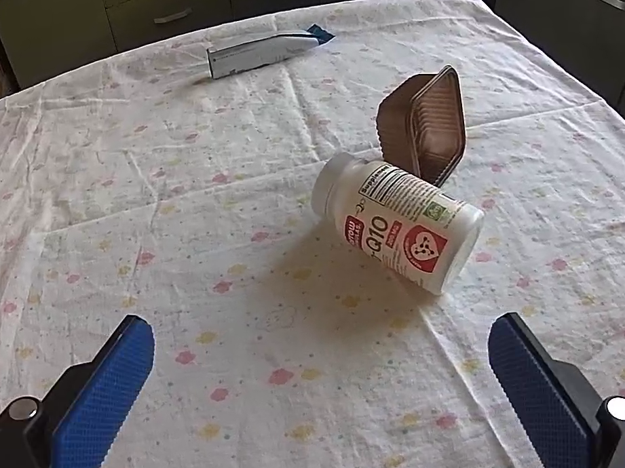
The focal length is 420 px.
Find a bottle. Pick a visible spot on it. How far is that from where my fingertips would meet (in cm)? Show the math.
Where the fingertips would meet: pixel (314, 316), depth ≈ 13.1 cm
Bottle: pixel (385, 211), depth ≈ 19.1 cm
Ahead = object depth − fingertip depth = 19.1 − 13.1 = 6.0 cm
Right of the fingertips ≈ 3.3 cm
Down from the fingertips ≈ -3.3 cm
Total distance = √(ahead² + right² + down²) = √(6.0² + 3.3² + (-3.3)²) = 7.6 cm
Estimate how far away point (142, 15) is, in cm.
127.8
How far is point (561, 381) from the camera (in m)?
0.07
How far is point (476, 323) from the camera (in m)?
0.19
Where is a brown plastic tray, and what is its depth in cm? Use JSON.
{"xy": [419, 119], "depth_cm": 22.7}
